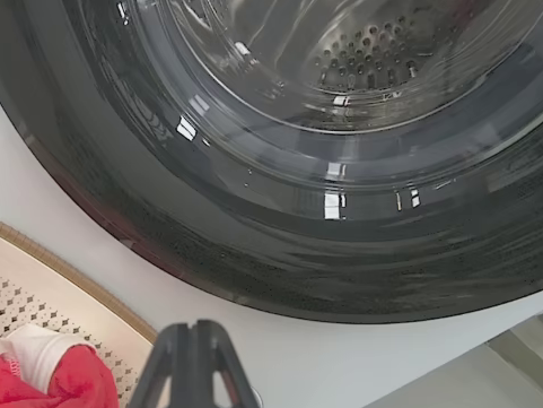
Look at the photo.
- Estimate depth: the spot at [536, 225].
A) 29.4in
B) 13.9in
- B)
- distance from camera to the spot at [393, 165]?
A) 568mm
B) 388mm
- B)
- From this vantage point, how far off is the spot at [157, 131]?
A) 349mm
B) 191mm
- A)
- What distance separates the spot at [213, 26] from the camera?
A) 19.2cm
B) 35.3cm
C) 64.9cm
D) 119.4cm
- B)
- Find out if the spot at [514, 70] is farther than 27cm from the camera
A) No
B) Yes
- B)
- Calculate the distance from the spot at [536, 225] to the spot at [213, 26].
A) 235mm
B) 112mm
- A)
